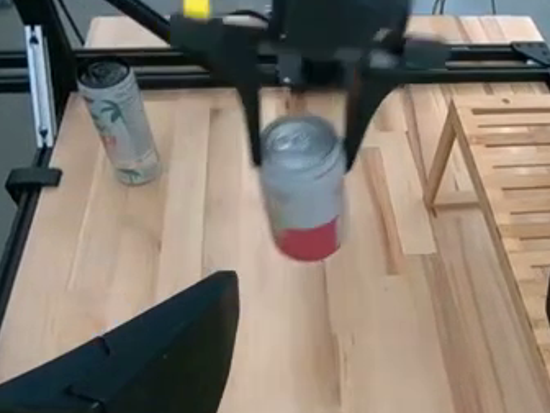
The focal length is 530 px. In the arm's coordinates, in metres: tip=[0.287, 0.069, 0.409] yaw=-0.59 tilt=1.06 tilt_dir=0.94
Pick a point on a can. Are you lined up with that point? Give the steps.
Can: pixel (302, 194)
Spot straight below the gripper: below the picture
Error right in the picture ≈ -0.031 m
Error up in the picture ≈ 0.187 m
Picture right, in the arm's axes = (cos(yaw), sin(yaw)) = (cos(-0.59), sin(-0.59)) = (0.831, -0.556)
Picture up, in the arm's axes = (-sin(yaw), cos(yaw)) = (0.556, 0.831)
Move = error right * picture right + error up * picture up = -0.031 * (0.831, -0.556) + 0.187 * (0.556, 0.831) = (0.078, 0.173) m
Goal = tip + move = (0.287, 0.069) + (0.078, 0.173) = (0.365, 0.242) m
Length of the move = sqrt(0.078^2 + 0.173^2) = 0.190 m
Lined up (within 0.02 m)? 0.190 >= 0.02, so no
